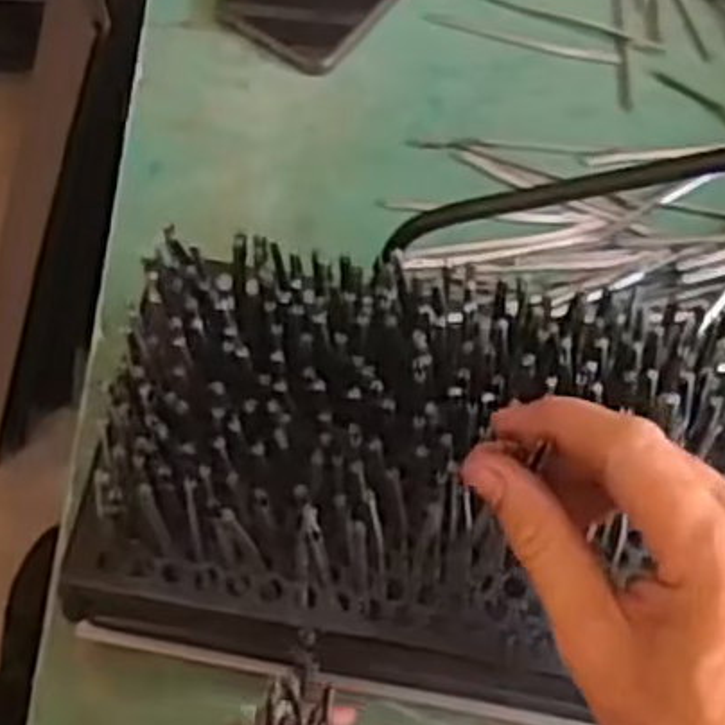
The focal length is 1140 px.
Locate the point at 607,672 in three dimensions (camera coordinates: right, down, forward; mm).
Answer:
(64, 81, 302)

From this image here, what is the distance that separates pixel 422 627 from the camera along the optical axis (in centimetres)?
39.4

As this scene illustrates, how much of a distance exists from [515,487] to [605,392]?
3.39 inches

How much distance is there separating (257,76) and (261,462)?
29.5 cm

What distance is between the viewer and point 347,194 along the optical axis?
22.88 inches

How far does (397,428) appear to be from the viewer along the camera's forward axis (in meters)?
0.383

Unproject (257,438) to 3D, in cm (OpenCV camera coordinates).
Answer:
(-3.5, 2.5, 38.3)

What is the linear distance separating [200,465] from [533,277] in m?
0.226

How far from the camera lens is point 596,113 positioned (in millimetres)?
606

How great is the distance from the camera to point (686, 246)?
56.0 cm

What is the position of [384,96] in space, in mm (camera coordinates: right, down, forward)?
(12, -143, 608)

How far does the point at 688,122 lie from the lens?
1.979ft

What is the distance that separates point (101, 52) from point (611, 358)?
38.1 cm

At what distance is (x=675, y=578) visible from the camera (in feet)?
0.936

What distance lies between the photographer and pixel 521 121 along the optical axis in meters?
0.599

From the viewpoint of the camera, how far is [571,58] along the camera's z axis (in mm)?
617

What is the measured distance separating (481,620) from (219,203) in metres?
0.270
